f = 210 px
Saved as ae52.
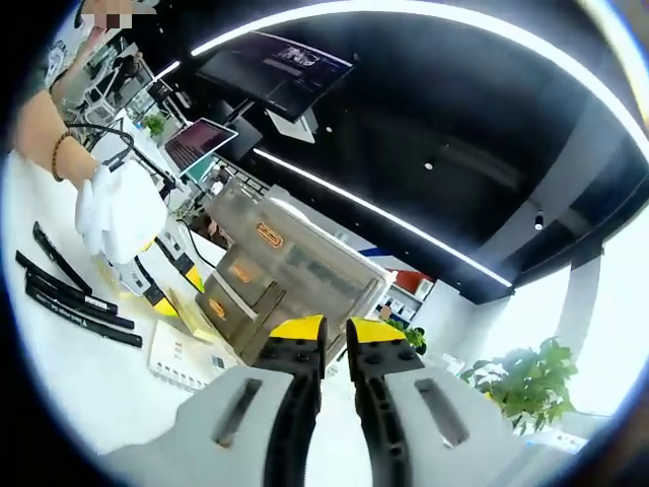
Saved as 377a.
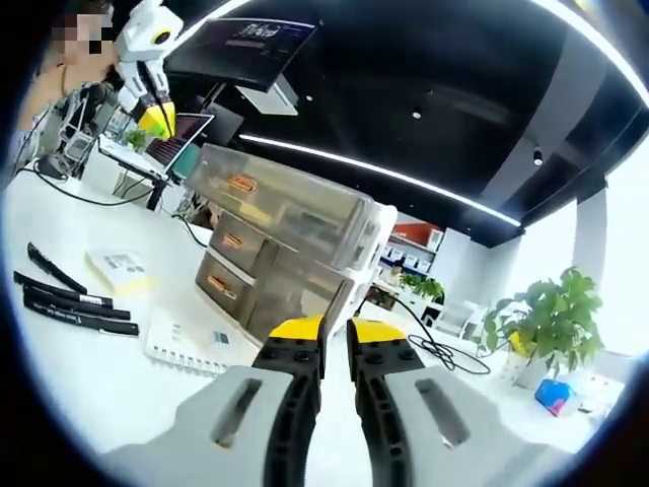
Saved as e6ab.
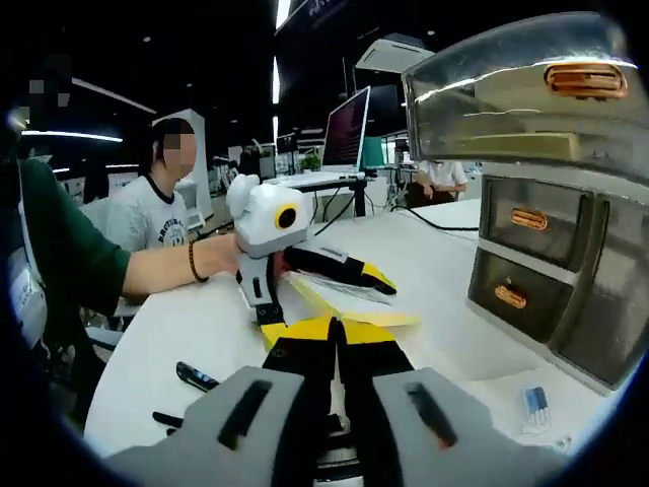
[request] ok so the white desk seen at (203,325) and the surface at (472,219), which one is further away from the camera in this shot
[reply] The farther one is the surface at (472,219).
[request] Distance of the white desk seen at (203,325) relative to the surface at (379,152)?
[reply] It comes to 1.87 metres.
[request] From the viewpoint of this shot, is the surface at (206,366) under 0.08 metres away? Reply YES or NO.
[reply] NO.
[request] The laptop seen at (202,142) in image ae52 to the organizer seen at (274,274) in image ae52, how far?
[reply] Approximately 0.67 metres.
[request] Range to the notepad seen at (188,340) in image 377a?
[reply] I'd estimate 0.15 metres.
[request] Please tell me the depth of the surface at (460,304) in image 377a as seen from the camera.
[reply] 2.28 metres, roughly.
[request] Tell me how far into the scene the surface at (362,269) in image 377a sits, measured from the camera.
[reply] The surface at (362,269) in image 377a sits about 0.23 metres away.
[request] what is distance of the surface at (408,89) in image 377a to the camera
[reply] The surface at (408,89) in image 377a sits about 1.96 metres away.
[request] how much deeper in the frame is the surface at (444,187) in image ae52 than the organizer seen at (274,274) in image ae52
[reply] Around 2.39 metres deeper.
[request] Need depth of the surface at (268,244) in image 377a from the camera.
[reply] Maybe 0.26 metres.
